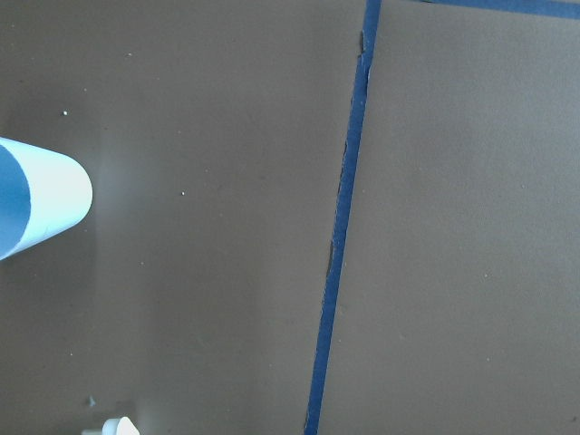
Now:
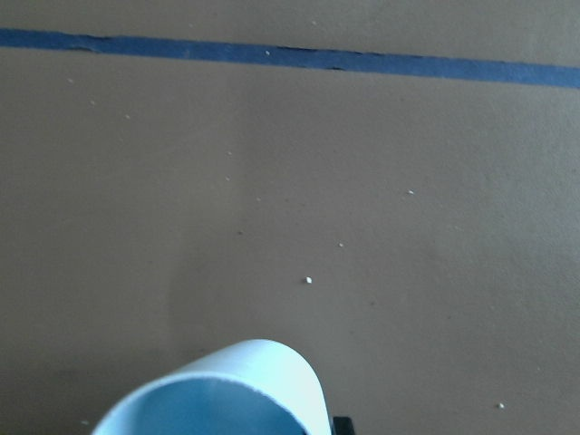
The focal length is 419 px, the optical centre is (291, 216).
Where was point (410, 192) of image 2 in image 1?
[129, 54]
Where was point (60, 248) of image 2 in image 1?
out of view
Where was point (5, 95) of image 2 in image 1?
out of view
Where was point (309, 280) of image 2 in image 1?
[66, 113]
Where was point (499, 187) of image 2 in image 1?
[186, 51]
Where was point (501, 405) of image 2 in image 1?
[185, 195]
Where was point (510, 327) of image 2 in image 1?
[191, 145]
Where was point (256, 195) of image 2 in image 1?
[30, 54]
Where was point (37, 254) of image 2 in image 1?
out of view
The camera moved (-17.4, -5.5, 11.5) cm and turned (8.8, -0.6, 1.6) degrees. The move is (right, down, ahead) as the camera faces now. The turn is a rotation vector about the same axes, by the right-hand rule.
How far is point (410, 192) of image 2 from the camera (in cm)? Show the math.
Same point in image 1: (129, 54)
Lens distortion: small
With the camera's turn undone = (129, 54) rotated by (-8.8, 0.6, -1.6) degrees = (138, 129)
Shift in x = 138 - 410 = -272 px
Pixels from centre = 138 - 291 = -153 px
Depth = (focal length * move right - pixels from centre * move ahead) / shift = (419 * (-17.4) - (-153) * 11.5) / (-272) = (-7290.6 - (-1759.5)) / (-272) = -5531.1 / (-272) = 20.3 cm
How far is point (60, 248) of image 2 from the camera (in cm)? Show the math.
Same point in image 1: out of view, so can't triangulate
Depth by eye: about 21.6 cm
